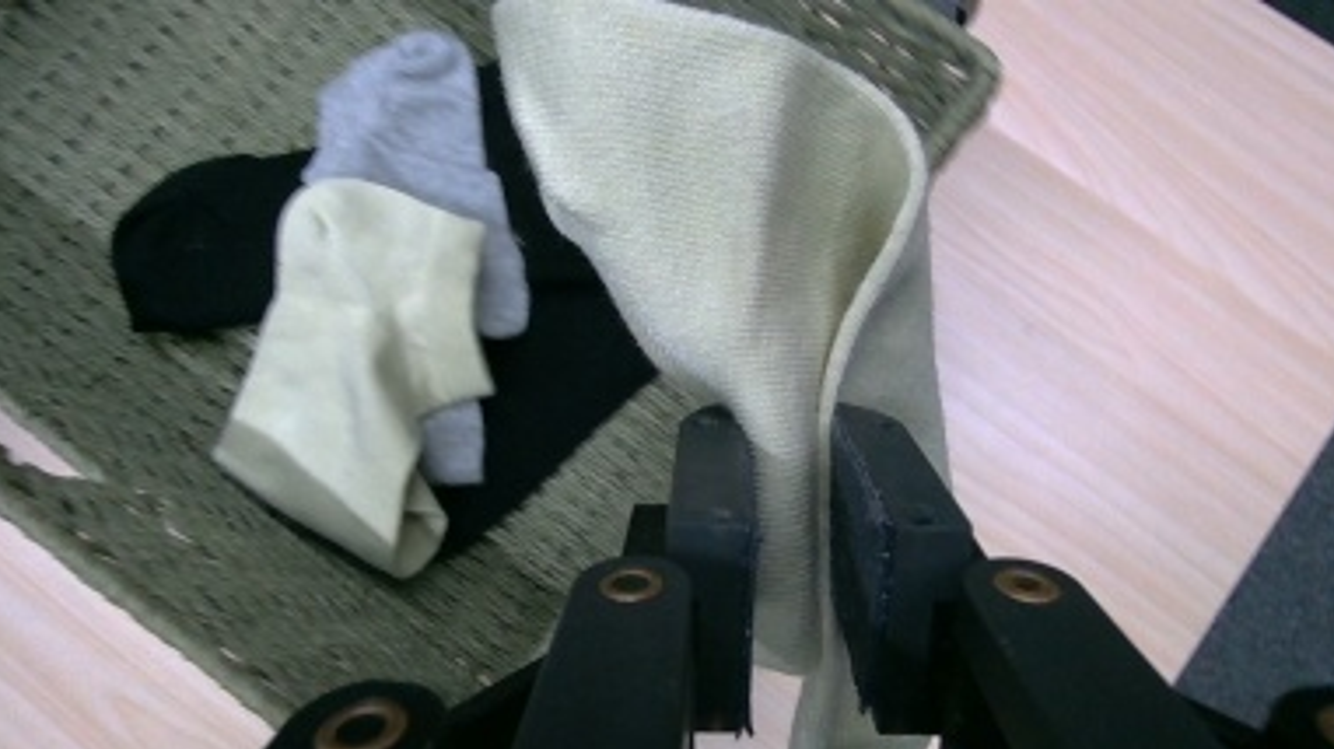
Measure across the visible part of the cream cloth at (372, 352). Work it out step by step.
True size ≈ 12.7 cm
Opposite edges: (320, 535), (416, 202)
Size in the image = sqrt((416 - 320)^2 + (535 - 202)^2) = 347 px
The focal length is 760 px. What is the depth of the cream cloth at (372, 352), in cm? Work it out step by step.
Depth = focal length * true size / size in the image = 760 * 12.7 / 347 = 27.8 cm
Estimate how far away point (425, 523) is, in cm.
28.4
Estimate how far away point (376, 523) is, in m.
0.267
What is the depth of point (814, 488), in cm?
10.0
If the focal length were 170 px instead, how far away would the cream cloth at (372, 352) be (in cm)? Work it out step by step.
Depth = focal length * true size / size in the image = 170 * 12.7 / 347 = 6.2 cm
